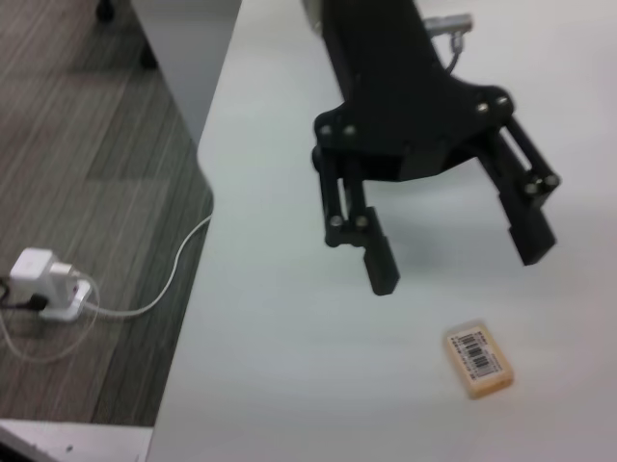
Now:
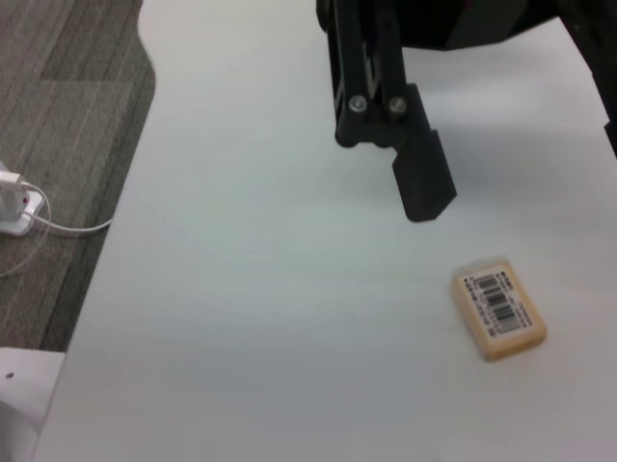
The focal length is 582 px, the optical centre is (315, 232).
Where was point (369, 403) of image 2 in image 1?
[387, 433]
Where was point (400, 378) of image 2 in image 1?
[409, 414]
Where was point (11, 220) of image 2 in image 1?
[62, 308]
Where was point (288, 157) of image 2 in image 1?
[318, 252]
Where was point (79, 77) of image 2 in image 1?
[121, 176]
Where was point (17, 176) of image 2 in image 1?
[70, 267]
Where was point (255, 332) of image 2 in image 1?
[301, 384]
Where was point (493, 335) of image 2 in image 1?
[473, 378]
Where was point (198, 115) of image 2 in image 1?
[249, 224]
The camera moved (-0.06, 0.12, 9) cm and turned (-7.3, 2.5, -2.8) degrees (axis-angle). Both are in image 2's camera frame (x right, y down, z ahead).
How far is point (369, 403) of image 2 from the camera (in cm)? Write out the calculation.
In image 1: (387, 433)
Lens distortion: small
Without the rotation = (387, 433) rotated by (7.3, -2.5, 2.8) degrees = (352, 355)
Parallax in y = 355 - 403 = -48 px
Pixels from centre = 355 - 232 = 123 px
Depth = (focal length × move down - pixels from centre × move ahead) / parallax = (582 × 0.12 - 123 × 9) / (-48) = (69.84 - 1107) / (-48) = -1037.16 / (-48) = 21.6 cm
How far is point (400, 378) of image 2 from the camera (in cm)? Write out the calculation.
In image 1: (409, 414)
Lens distortion: small
Without the rotation = (409, 414) rotated by (7.3, -2.5, 2.8) degrees = (374, 338)
Parallax in y = 338 - 378 = -40 px
Pixels from centre = 338 - 232 = 106 px
Depth = (focal length × move down - pixels from centre × move ahead) / parallax = (582 × 0.12 - 106 × 9) / (-40) = (69.84 - 954) / (-40) = -884.16 / (-40) = 22.1 cm
